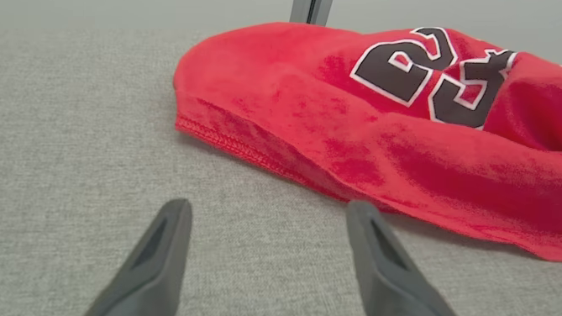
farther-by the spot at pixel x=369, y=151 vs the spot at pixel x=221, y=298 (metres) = 0.055
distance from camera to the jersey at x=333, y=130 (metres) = 0.212
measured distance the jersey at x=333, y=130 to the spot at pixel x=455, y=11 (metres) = 0.634
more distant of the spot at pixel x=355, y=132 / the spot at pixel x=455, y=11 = spot at pixel x=455, y=11
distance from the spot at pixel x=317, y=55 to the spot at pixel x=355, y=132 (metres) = 0.086
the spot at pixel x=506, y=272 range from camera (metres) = 0.178
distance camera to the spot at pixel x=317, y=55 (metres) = 0.272
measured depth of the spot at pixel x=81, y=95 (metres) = 0.233
